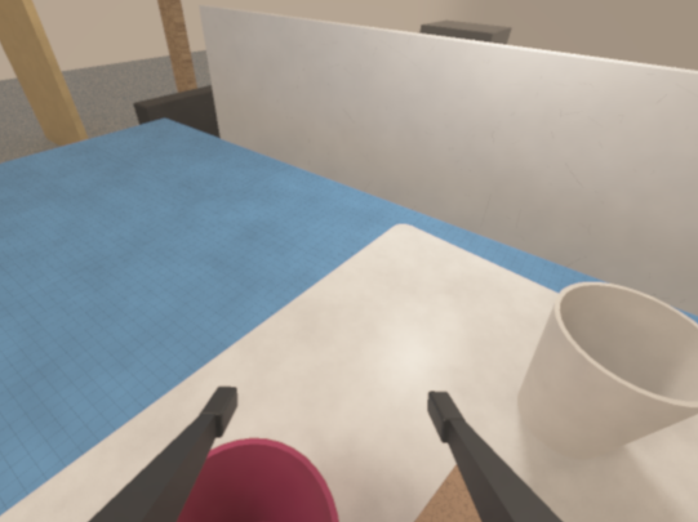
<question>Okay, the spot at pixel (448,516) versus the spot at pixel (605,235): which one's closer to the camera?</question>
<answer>The spot at pixel (448,516).</answer>
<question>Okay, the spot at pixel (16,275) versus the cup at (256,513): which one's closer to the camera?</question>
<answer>The cup at (256,513).</answer>
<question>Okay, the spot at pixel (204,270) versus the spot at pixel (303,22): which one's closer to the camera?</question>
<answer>The spot at pixel (204,270).</answer>
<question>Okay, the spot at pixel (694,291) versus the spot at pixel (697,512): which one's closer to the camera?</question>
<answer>The spot at pixel (697,512).</answer>
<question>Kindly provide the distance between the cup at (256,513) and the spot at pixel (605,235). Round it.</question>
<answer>Around 56 centimetres, point to point.</answer>
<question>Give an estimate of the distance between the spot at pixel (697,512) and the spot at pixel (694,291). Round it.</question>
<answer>Straight line: 37 centimetres.</answer>
